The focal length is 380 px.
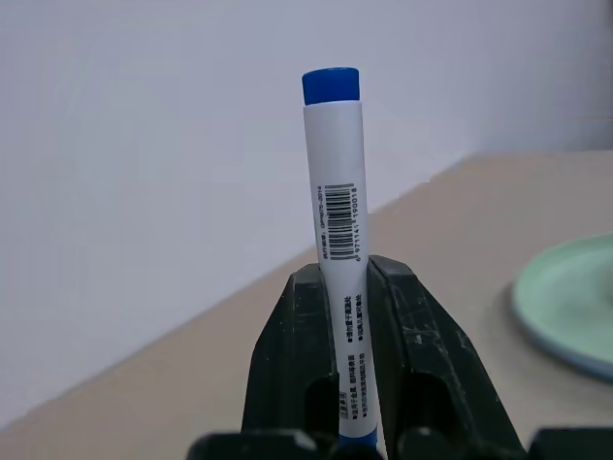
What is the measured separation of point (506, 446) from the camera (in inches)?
2.10

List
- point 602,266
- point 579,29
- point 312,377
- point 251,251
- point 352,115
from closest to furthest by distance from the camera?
1. point 312,377
2. point 352,115
3. point 602,266
4. point 251,251
5. point 579,29

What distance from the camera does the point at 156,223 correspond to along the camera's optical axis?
0.511 metres

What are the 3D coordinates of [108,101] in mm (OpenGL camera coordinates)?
(-241, 156, -456)

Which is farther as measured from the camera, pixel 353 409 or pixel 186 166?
pixel 186 166

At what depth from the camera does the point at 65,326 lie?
0.474 metres

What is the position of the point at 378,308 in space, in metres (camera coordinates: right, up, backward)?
(0.015, -0.017, -0.081)

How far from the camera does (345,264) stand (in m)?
0.088

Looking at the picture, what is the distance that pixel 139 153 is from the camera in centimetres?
48.5

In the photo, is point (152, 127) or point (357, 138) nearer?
point (357, 138)

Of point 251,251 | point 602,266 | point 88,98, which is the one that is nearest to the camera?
point 602,266

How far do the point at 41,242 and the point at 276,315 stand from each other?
48.3 centimetres

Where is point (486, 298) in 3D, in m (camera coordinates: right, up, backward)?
(0.189, -0.073, -0.398)

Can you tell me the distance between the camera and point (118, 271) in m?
0.496

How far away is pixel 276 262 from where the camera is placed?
2.033 feet

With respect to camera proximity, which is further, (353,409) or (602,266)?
(602,266)

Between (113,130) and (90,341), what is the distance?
0.276 metres

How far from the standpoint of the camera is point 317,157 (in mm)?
84

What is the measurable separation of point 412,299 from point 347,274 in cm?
1.8

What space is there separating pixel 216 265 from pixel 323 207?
0.503 metres

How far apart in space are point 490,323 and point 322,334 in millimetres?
352

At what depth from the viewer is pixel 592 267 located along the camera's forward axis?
38.0 centimetres

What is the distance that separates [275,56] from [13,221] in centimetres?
40.4
